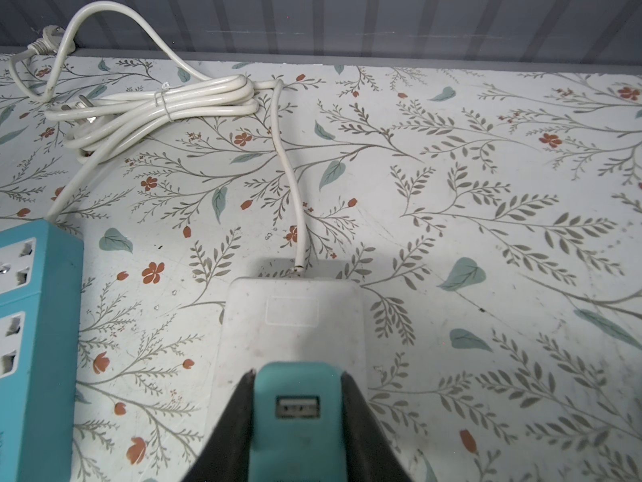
A laser rangefinder at the camera fires one pulse that strikes both the white strip at (295, 321) and the teal USB plug at (296, 434). Does the reflection off the white strip at (295, 321) come back earlier?
Answer: no
If a photographer sorted just the white strip at (295, 321) and the teal USB plug at (296, 434) into near and far layers, would the teal USB plug at (296, 434) go in the foreground or the background?
Answer: the foreground
